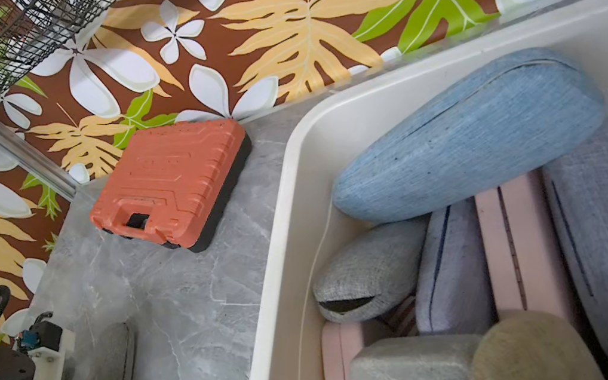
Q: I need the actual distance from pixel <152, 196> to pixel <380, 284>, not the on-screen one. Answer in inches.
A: approximately 17.0 inches
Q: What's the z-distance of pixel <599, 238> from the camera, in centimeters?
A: approximately 23.3 centimeters
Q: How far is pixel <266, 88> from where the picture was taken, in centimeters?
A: approximately 66.5 centimeters
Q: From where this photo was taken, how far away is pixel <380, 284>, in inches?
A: approximately 9.7 inches
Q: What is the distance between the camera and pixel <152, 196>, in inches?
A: approximately 22.8 inches
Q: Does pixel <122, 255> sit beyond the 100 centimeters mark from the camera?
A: no
